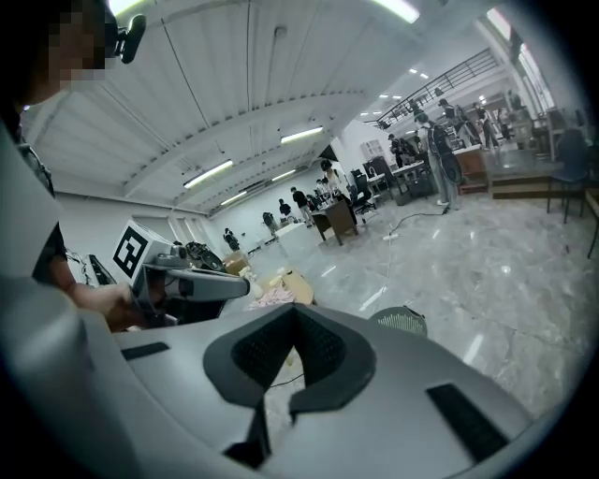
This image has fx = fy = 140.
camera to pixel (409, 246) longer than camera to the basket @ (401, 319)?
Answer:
Yes
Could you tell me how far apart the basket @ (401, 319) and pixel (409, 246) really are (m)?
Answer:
1.20
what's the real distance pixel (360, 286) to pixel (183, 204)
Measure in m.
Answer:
5.07
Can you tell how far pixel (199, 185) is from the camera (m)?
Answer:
3.41
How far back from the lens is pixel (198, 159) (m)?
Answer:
2.43
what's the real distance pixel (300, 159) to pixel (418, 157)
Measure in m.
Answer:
3.58
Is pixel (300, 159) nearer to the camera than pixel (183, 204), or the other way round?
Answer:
pixel (183, 204)
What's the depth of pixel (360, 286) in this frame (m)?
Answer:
1.39
